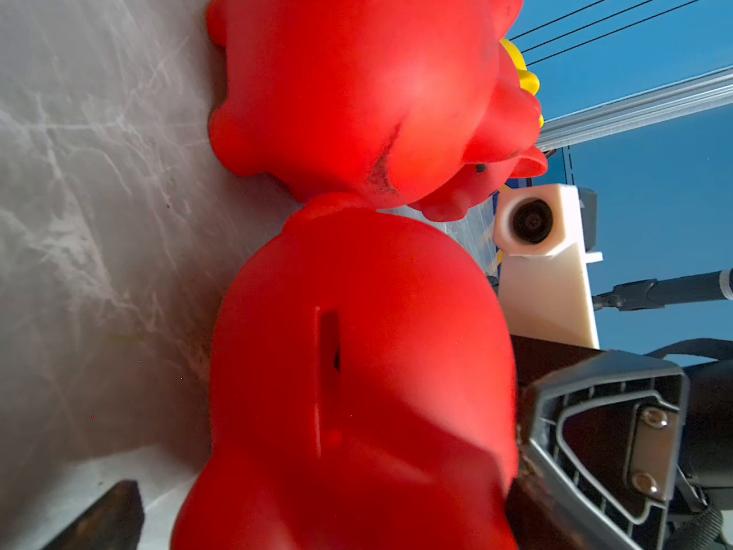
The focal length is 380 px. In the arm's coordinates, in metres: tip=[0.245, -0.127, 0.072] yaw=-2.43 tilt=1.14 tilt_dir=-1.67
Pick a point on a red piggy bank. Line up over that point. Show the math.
Red piggy bank: at (346, 496)
Going straight down, the gripper lands at: (326, 499)
Offset right in the picture ≈ -0.009 m (as if seen from straight overhead; perspective puts the point's pixel right of the landing spot)
Offset up in the picture ≈ 0.005 m
Picture right, in the arm's axes = (cos(yaw), sin(yaw)) = (cos(-2.43), sin(-2.43)) = (-0.757, -0.653)
Picture up, in the arm's axes = (-sin(yaw), cos(yaw)) = (0.653, -0.757)
Move = offset right × picture right + offset up × picture up = -0.009 × (-0.757, -0.653) + 0.005 × (0.653, -0.757) = (0.010, 0.002) m
Target = tip + move = (0.245, -0.127) + (0.010, 0.002) = (0.255, -0.125) m
Distance to move = √(0.010² + 0.002²) = 0.010 m
Lined up before the move (within 0.02 m)? 0.010 < 0.02, so yes
